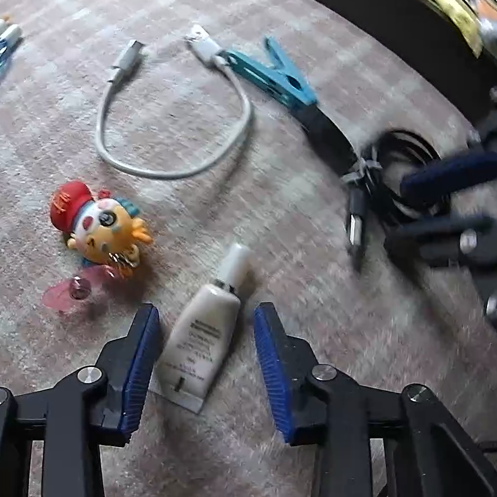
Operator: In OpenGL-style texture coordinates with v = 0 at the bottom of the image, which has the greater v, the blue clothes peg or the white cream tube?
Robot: the blue clothes peg
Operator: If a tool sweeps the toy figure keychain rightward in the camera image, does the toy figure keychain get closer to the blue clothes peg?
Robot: yes
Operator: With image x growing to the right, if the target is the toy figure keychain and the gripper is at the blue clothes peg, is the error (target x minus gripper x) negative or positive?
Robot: negative
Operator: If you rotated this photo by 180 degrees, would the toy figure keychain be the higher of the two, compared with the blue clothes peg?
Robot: yes
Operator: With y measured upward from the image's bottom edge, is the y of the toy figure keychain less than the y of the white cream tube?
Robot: no
